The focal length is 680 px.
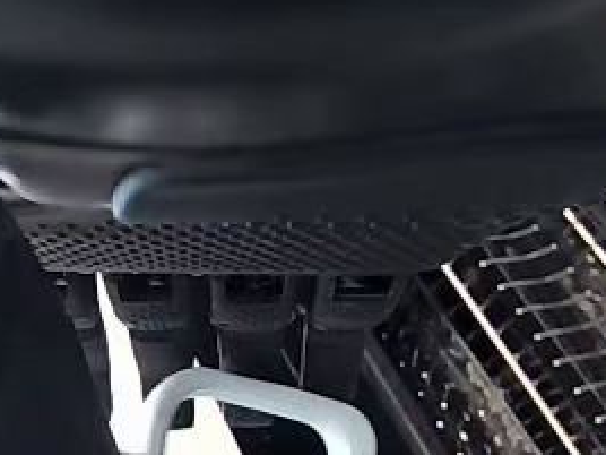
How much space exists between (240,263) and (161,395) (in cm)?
6.0

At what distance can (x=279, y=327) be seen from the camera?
143 millimetres

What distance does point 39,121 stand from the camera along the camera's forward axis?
49mm

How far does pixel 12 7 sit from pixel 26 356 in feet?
0.08

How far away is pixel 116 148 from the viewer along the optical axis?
5.2 centimetres

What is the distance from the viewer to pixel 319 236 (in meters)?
0.09

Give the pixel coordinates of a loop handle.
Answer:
(256, 413)

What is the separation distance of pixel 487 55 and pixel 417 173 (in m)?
0.01

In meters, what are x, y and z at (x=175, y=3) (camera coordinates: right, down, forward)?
(-0.008, -0.014, 0.046)

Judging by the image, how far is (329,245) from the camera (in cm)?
8.8

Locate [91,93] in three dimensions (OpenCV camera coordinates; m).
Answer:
(-0.015, -0.009, 0.048)

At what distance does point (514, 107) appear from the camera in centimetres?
5.6

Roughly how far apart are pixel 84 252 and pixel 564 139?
54mm

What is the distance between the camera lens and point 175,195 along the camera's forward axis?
56mm

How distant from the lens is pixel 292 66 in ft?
0.16
